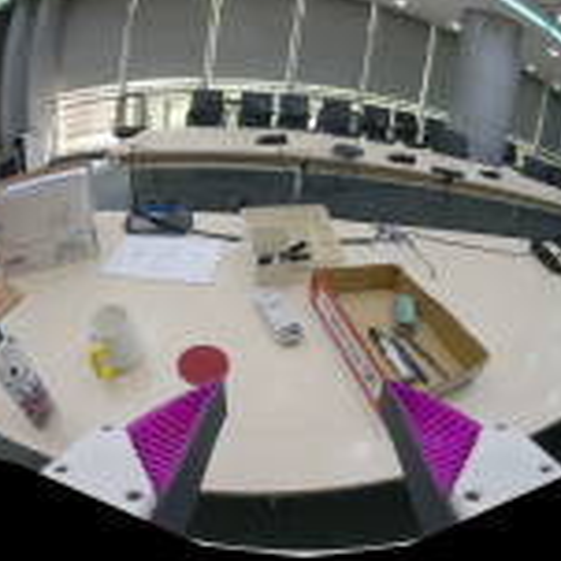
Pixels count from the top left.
Question: Tell me the distance between the camera and the spot at (57, 195).
Answer: The spot at (57, 195) sits about 0.62 m away.

Question: Tell me whether the spot at (373, 209) is closer to the camera than the red lid at pixel (202, 365).
Answer: No

Question: If I drew a straight line from the red lid at pixel (202, 365) to the long white table at pixel (559, 351), how long would it be?
Answer: 0.84 m or so.

Question: I need to know which of the long white table at pixel (559, 351) and the spot at (332, 187) is farther from the camera.
Answer: Looks like the spot at (332, 187).

